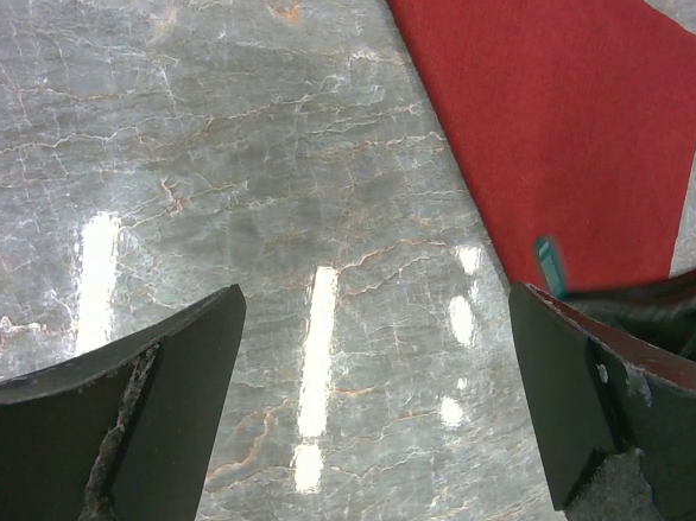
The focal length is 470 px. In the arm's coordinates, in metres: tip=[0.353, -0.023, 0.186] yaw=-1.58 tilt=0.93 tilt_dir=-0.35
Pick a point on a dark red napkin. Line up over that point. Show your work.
Dark red napkin: pixel (568, 90)
Spot straight below the gripper: (270, 260)
Gap right in the image ≈ 0.260 m
Gap up in the image ≈ 0.140 m
Image right, in the arm's axes = (cos(yaw), sin(yaw)) = (cos(-1.58), sin(-1.58)) = (-0.009, -1.000)
Image up, in the arm's axes = (-sin(yaw), cos(yaw)) = (1.000, -0.009)
Move = gap right × image right + gap up × image up = 0.260 × (-0.009, -1.000) + 0.140 × (1.000, -0.009) = (0.138, -0.261) m
New position = tip + move = (0.353, -0.023) + (0.138, -0.261) = (0.491, -0.284) m
Distance to move = √(0.138² + (-0.261)²) = 0.295 m
Lined up already (within 0.02 m)? 0.295 ≥ 0.02, so no
